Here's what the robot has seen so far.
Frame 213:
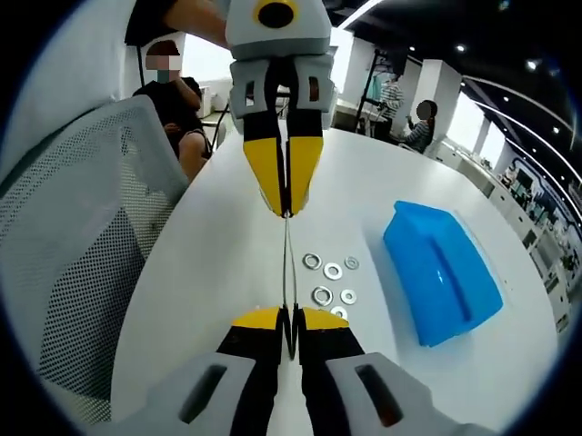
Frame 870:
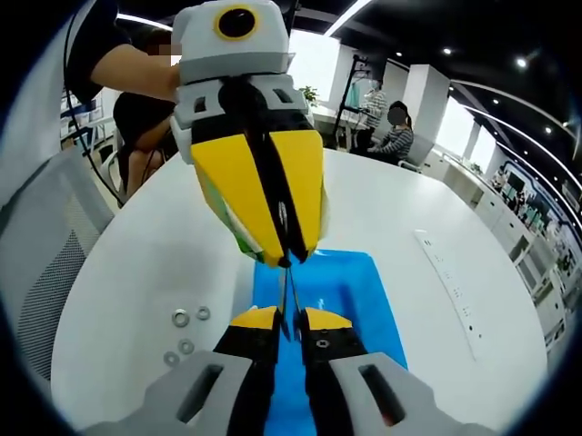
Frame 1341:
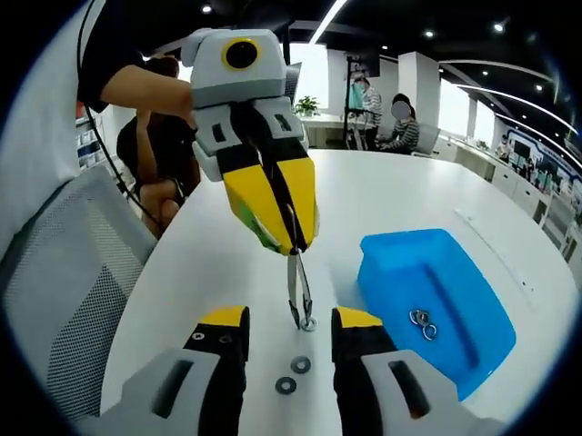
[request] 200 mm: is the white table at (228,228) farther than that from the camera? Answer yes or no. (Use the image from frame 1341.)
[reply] yes
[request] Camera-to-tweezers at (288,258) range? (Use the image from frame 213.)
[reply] 186 mm
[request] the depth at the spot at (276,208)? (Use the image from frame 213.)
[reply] 109 mm
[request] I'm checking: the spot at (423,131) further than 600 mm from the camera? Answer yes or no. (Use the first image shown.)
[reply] yes
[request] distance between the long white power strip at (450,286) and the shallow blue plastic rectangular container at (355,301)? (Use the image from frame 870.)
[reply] 212 mm
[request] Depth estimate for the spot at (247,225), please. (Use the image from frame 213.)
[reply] 212 mm
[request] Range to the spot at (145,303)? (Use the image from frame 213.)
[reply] 120 mm
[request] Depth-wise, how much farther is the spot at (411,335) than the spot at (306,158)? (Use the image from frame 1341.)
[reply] 24 mm
